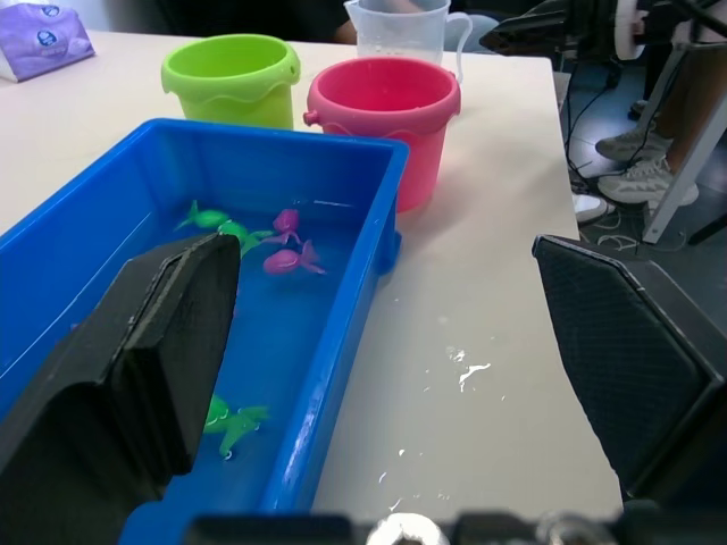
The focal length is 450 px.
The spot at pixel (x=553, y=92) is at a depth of 51.7 centimetres.
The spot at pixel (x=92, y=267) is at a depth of 27.1 centimetres.
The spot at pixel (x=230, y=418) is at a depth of 21.6 centimetres.
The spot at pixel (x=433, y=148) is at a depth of 32.5 centimetres.
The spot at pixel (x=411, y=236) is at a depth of 33.7 centimetres.
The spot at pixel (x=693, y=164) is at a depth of 117.9 centimetres.
